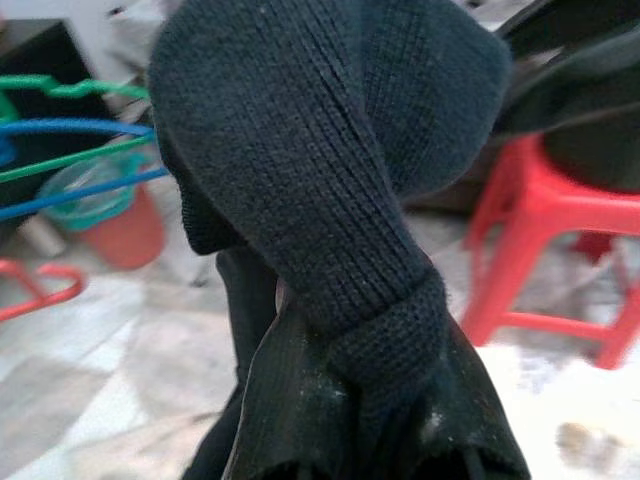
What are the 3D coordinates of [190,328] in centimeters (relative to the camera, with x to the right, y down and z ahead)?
(-32.9, 21.4, 102.3)

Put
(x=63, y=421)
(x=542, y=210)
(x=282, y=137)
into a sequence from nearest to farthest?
1. (x=282, y=137)
2. (x=542, y=210)
3. (x=63, y=421)

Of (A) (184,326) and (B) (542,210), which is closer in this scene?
(B) (542,210)

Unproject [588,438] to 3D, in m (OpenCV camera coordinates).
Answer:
(0.524, 0.383, 0.795)

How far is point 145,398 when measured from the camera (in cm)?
91.3

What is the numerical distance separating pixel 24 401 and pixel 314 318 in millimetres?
1160

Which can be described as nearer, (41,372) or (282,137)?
(282,137)

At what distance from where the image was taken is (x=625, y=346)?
2.720ft

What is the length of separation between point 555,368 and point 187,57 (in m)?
1.036

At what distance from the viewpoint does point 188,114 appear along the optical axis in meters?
0.061

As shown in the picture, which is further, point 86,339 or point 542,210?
point 86,339

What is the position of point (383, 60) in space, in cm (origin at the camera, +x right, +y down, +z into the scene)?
(1.0, -3.0, 6.6)

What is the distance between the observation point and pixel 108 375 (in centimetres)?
95.6

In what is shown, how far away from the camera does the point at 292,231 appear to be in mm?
58

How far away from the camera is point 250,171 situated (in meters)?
0.059

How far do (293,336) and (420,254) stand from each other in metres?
0.023

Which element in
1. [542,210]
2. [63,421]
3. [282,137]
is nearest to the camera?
[282,137]

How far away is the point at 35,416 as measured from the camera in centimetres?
90.8

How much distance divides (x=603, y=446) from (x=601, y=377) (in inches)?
5.83

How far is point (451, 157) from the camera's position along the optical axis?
0.075 m

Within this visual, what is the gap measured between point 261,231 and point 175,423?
95.1 cm

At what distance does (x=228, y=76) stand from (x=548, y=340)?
1060 millimetres

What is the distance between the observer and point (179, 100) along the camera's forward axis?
0.202 ft
